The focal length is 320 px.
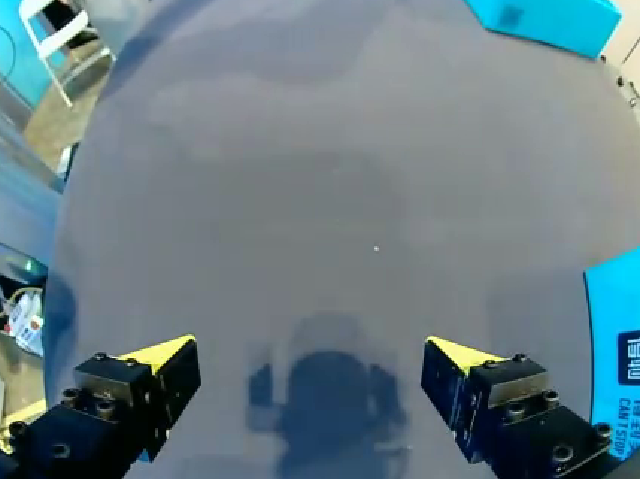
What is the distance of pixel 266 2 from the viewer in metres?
0.42

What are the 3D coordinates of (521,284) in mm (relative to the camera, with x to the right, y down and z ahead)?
(202, 46, 267)

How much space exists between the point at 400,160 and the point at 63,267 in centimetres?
41.5

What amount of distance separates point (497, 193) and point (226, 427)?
0.36 meters

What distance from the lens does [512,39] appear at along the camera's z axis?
383 millimetres

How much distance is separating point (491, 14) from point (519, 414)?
1.840 feet

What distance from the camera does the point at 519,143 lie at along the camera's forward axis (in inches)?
12.43

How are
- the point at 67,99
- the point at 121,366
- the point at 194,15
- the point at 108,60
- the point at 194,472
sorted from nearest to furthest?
the point at 121,366 < the point at 194,472 < the point at 194,15 < the point at 67,99 < the point at 108,60

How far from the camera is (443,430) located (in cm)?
23.1

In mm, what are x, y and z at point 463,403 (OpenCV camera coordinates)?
(45, 52, 82)

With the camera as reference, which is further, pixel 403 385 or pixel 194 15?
pixel 194 15

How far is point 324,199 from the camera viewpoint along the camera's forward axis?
0.992 feet

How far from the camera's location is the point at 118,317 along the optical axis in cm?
27.2

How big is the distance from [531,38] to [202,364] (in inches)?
27.15

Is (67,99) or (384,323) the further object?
(67,99)

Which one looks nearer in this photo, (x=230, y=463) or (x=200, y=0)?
(x=230, y=463)

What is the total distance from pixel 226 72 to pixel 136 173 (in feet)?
0.59

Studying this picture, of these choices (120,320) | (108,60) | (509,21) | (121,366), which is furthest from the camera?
(108,60)

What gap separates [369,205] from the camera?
0.30 meters

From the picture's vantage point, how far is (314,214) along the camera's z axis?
0.30 metres

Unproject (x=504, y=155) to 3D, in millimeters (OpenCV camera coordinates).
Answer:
(216, -95, 311)

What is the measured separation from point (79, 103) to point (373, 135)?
2.07m

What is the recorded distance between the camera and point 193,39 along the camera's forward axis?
0.40m
